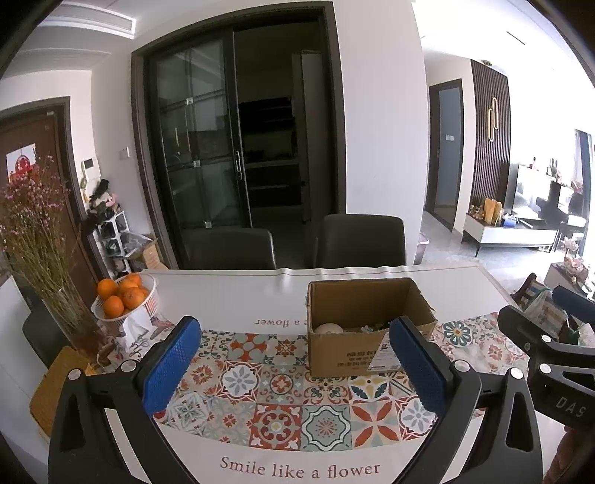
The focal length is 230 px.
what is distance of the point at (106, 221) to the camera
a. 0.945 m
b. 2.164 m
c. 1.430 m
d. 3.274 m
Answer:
c
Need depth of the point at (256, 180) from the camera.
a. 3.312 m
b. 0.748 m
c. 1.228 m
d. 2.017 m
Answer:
a
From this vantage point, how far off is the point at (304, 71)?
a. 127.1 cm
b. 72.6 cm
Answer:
a
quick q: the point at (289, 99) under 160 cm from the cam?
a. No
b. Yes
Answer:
a
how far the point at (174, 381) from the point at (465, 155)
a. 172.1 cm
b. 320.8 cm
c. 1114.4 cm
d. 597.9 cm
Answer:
b
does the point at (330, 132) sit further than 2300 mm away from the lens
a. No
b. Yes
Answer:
a
